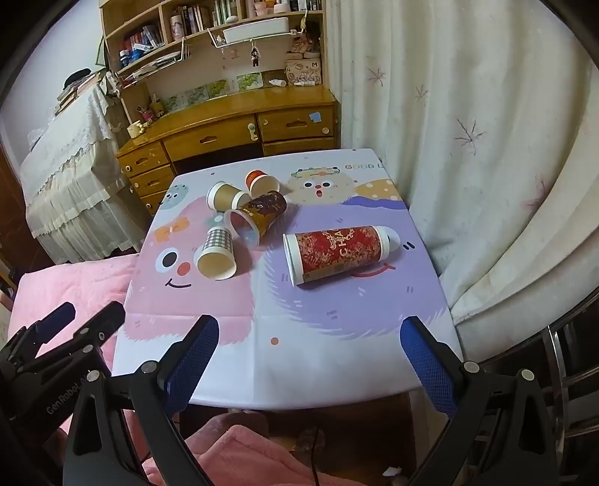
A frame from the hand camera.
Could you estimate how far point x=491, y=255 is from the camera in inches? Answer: Around 10.0 inches.
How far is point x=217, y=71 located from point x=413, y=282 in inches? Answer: Around 62.4 inches.
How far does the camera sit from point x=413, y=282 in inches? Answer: Around 15.5 inches.
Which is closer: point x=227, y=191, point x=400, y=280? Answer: Point x=400, y=280.
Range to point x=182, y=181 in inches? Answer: Around 25.9 inches.
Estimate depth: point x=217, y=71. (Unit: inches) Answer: Around 40.2 inches.
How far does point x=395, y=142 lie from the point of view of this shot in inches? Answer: Around 19.6 inches.
